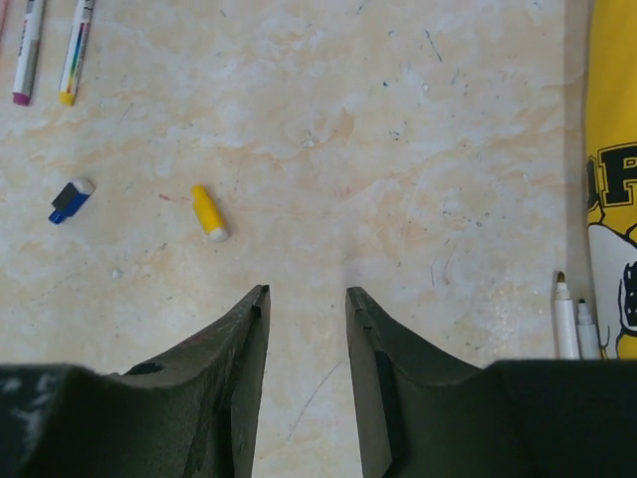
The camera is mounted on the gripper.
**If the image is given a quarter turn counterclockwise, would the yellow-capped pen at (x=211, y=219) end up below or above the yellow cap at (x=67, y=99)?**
above

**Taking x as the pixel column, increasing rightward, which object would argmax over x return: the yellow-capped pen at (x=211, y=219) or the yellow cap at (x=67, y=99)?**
the yellow-capped pen

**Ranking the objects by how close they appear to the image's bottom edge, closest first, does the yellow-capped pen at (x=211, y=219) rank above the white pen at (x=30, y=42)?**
yes

